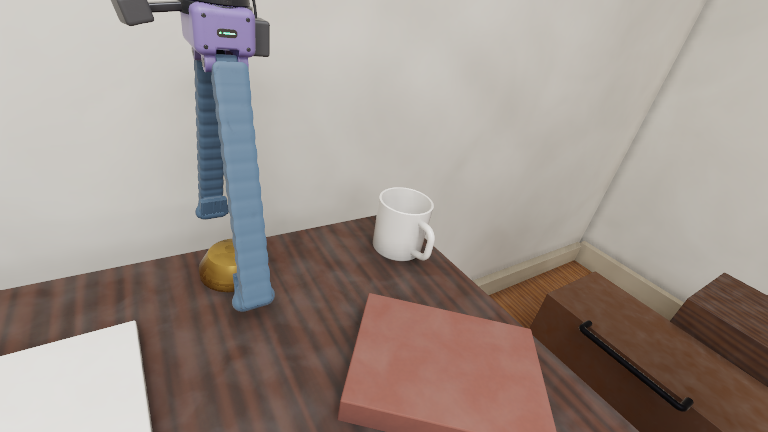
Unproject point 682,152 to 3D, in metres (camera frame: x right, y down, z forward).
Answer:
(1.352, -0.288, 1.718)

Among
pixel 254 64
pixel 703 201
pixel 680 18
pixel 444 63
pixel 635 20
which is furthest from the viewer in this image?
pixel 703 201

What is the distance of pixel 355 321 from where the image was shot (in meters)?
0.51

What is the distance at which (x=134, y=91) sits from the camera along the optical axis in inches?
26.07

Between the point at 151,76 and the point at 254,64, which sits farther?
the point at 254,64

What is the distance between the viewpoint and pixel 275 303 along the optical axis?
0.51 meters

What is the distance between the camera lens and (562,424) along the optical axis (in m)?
0.43

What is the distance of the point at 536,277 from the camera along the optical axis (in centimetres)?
198.8

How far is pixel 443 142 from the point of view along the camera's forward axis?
1.15m

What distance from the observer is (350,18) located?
801mm

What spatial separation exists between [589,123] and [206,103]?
60.97 inches

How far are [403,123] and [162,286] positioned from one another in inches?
28.16

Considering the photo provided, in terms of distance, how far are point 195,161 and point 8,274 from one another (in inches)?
15.21

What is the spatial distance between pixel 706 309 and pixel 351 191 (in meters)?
1.20

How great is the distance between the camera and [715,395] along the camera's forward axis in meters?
1.07

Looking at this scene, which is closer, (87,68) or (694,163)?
(87,68)

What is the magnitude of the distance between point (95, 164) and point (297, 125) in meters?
0.39

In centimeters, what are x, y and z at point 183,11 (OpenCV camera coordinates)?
(-19.0, -19.4, 35.9)

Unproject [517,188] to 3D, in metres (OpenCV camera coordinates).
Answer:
(0.535, -0.110, 1.521)

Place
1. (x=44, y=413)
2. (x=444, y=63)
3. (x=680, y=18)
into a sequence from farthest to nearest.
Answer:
1. (x=680, y=18)
2. (x=444, y=63)
3. (x=44, y=413)

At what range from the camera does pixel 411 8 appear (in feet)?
2.84

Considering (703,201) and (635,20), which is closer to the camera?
(635,20)

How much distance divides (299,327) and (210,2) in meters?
0.37
